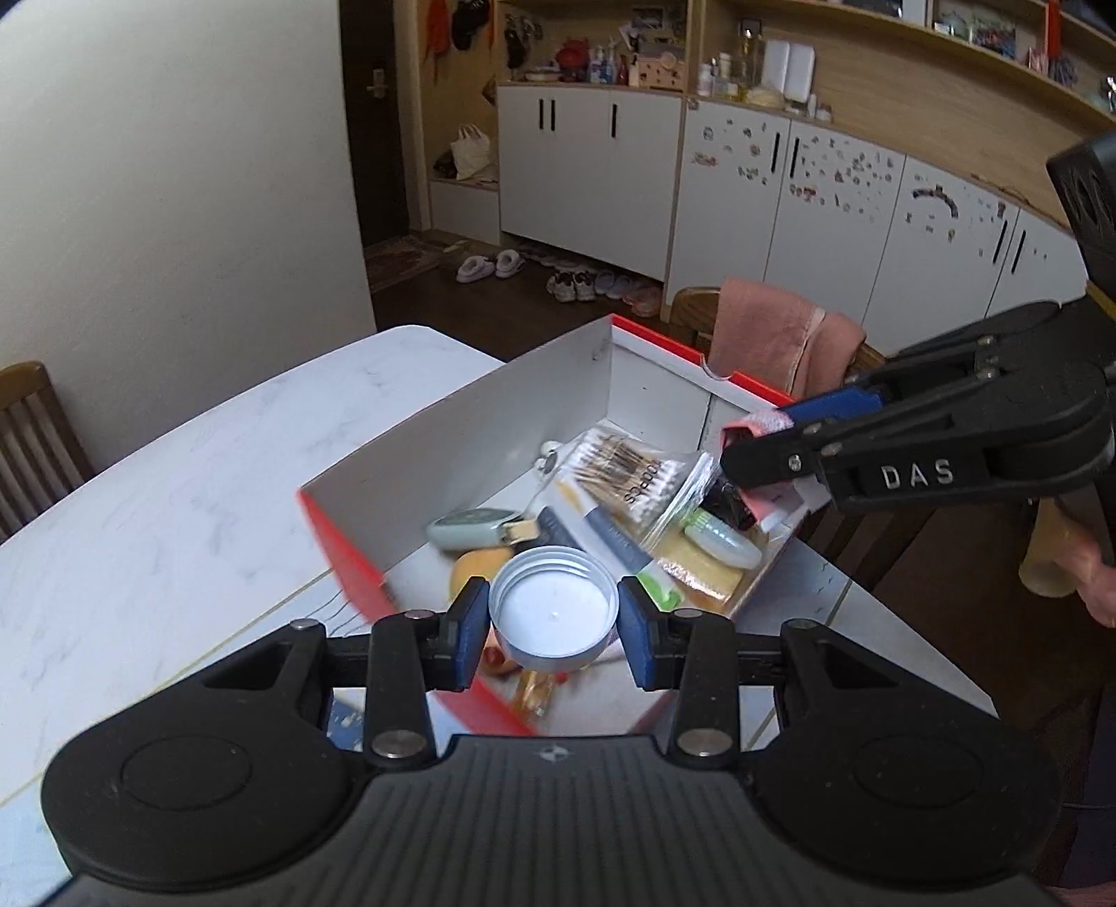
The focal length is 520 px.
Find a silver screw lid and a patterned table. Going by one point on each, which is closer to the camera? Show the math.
Silver screw lid: pixel (552, 613), depth ≈ 15.2 cm
Patterned table: pixel (174, 488), depth ≈ 41.3 cm
Depths: 15.2 < 41.3
Closer: silver screw lid
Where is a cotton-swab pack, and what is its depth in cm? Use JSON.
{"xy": [627, 474], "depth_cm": 34.5}
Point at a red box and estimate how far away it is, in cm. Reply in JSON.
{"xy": [349, 564], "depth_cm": 25.3}
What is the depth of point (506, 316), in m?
2.228
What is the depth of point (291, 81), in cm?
83.7
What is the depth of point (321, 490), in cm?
27.9
